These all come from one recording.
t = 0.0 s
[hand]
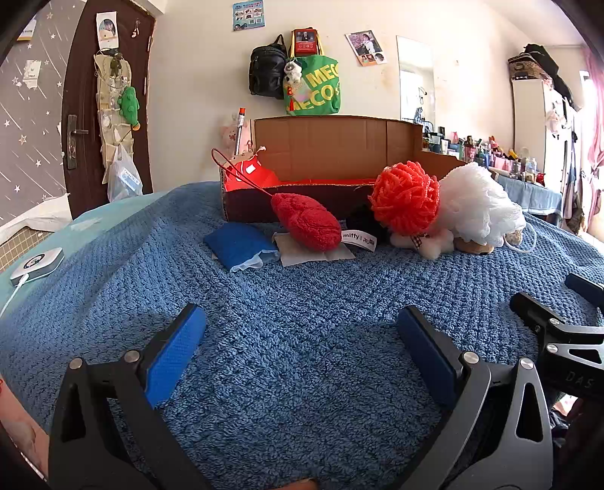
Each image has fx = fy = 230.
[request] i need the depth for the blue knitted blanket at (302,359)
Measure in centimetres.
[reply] 8.9
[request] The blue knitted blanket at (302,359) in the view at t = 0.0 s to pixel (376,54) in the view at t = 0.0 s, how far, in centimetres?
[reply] 170.3
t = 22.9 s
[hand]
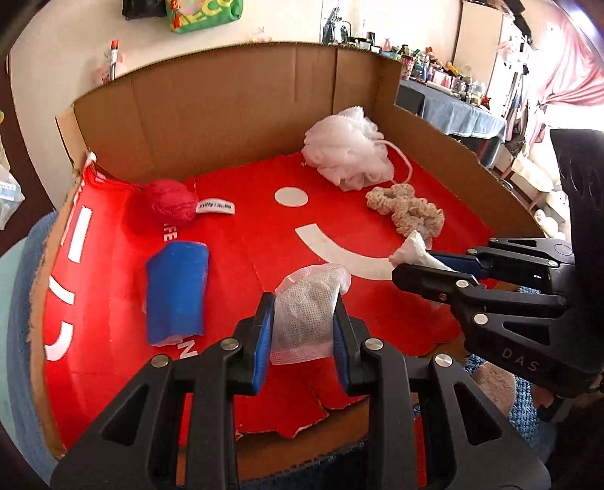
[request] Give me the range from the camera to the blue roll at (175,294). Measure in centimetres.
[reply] 12.8
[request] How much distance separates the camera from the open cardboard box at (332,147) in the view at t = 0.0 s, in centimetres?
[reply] 44.6
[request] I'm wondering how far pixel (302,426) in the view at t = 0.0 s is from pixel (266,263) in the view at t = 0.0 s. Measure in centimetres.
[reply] 11.9
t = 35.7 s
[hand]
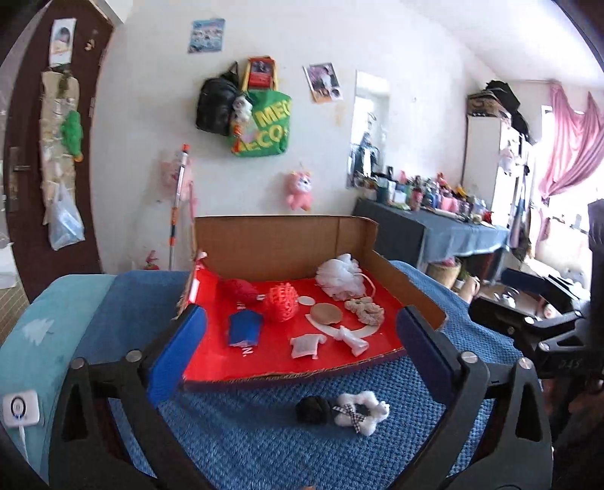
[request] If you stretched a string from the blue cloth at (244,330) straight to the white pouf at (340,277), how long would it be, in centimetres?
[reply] 19.2
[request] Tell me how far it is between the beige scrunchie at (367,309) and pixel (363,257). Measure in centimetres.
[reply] 16.2
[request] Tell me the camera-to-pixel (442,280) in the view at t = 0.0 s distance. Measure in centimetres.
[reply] 13.7
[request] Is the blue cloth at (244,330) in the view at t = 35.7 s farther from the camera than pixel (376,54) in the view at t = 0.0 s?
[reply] No.
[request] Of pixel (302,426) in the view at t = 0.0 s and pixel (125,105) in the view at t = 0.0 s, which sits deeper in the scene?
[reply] pixel (125,105) in the view at t = 0.0 s
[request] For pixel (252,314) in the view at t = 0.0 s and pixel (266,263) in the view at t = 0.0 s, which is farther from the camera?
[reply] pixel (266,263) in the view at t = 0.0 s
